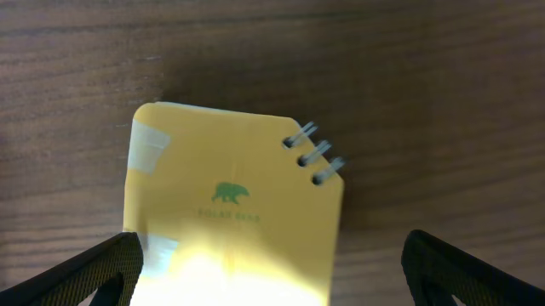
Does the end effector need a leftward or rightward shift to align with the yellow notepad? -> left
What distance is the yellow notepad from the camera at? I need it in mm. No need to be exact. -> 96
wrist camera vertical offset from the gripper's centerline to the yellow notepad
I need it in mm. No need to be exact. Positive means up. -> 11
